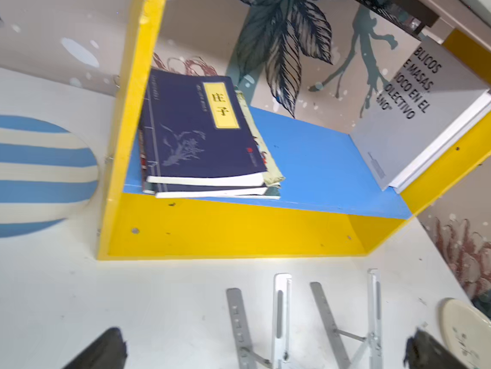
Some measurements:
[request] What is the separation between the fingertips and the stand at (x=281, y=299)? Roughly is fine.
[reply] 242 millimetres
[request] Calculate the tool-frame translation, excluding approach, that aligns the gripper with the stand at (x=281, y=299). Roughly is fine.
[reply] 13 millimetres to the right, 172 millimetres down
